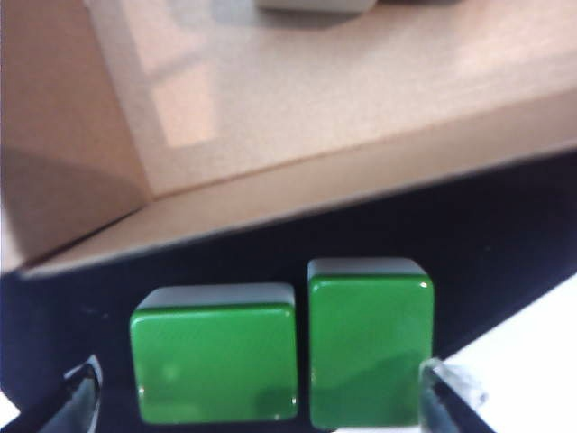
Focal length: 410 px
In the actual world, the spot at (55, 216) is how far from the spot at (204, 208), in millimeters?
28 mm
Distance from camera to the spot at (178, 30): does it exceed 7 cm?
Yep
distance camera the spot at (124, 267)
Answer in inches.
5.1 in
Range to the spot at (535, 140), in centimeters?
7.4 cm
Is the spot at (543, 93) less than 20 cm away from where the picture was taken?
Yep
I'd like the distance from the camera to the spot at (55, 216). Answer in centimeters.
7.5 cm
